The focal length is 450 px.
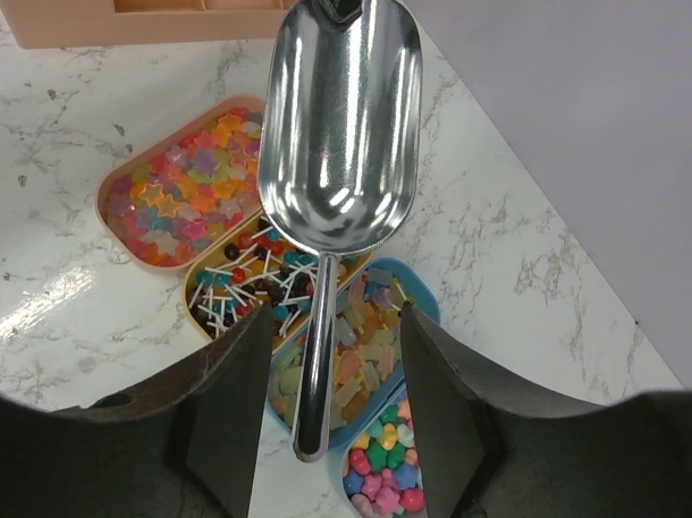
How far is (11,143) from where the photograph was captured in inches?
14.67

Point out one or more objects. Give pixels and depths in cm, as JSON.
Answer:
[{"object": "blue tray", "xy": [371, 346], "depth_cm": 43.6}, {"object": "pink tray", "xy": [178, 187], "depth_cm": 39.7}, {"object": "orange tray", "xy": [249, 279], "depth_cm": 40.3}, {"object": "metal scoop", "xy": [343, 119], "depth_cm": 16.1}]

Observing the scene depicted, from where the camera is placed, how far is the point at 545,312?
0.55 metres

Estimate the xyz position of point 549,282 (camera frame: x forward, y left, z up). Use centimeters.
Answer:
(56.3, -25.8, -3.0)

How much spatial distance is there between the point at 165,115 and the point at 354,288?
9.86 inches

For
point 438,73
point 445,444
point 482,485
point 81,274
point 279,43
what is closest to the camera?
point 482,485

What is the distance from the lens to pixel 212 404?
0.256ft

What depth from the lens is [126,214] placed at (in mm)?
376

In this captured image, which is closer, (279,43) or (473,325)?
(279,43)

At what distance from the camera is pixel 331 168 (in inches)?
6.21

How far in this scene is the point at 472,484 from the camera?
0.07 metres

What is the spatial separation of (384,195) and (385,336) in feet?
0.99

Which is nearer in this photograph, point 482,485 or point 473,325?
point 482,485

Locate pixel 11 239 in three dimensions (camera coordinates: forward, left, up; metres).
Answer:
(0.358, 0.276, 0.016)

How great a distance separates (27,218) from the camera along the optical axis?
36.6 centimetres

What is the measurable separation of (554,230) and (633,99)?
186 millimetres

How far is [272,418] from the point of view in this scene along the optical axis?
1.321 ft

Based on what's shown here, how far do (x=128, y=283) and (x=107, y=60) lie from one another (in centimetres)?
21.8
